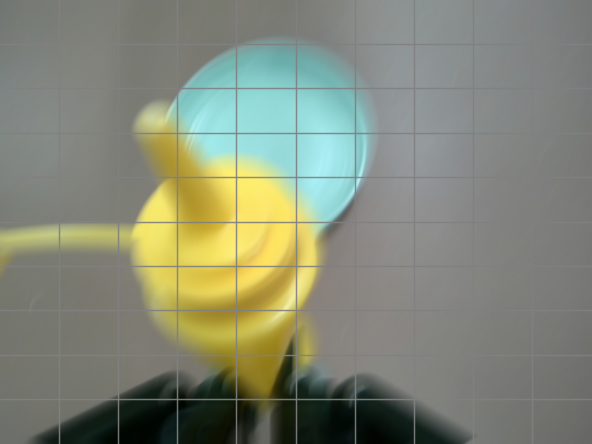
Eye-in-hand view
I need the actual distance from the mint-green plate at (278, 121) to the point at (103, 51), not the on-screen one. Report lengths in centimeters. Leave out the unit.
22.9
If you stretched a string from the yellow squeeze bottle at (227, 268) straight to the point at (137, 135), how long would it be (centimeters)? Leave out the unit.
35.8
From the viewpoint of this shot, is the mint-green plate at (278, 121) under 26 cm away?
No
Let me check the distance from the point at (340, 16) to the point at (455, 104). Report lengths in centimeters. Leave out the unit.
15.0
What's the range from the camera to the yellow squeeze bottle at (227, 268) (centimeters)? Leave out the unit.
7.2
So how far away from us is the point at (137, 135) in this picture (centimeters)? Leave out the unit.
37.7
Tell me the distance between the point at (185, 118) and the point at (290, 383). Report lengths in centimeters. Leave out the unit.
30.9
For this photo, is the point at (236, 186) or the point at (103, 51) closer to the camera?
point at (236, 186)
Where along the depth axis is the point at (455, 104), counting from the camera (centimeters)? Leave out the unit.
33.5
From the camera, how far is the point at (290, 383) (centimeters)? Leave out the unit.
11.6
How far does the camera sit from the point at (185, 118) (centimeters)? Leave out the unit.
35.8
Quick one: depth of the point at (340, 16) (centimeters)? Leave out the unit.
36.8
